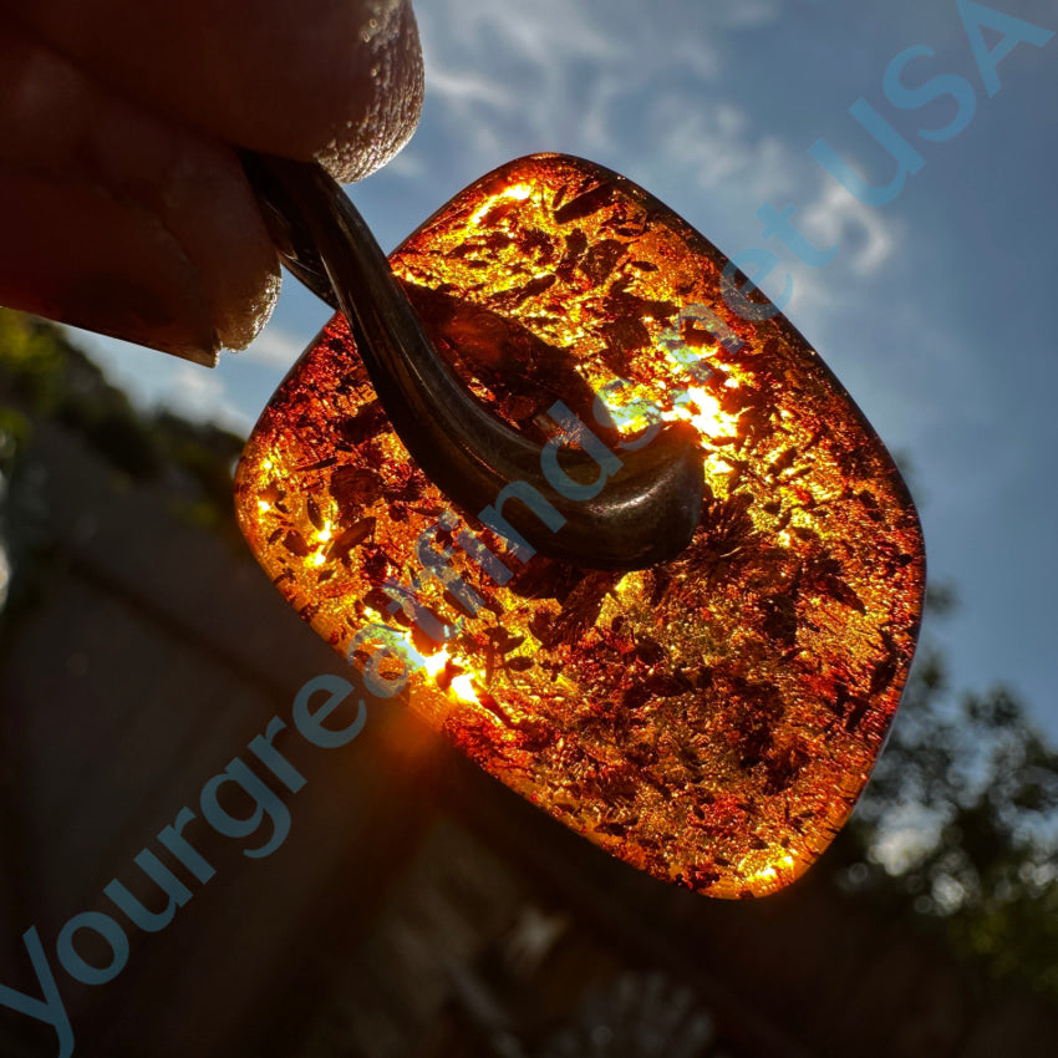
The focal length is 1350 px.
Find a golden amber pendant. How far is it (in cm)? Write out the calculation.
Pixel: (610, 657)
Opposite edges: (396, 254), (834, 832)
Size in pixels = √((834 − 396)² + (832 − 254)²) = 725 px
Physical size ≈ 4.6 cm
Depth = focal length × physical size ÷ size in pixels = 1350 × 4.6 ÷ 725 = 8.6 cm
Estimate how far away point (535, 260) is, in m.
0.09
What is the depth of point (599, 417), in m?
0.09
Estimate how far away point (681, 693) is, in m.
0.09
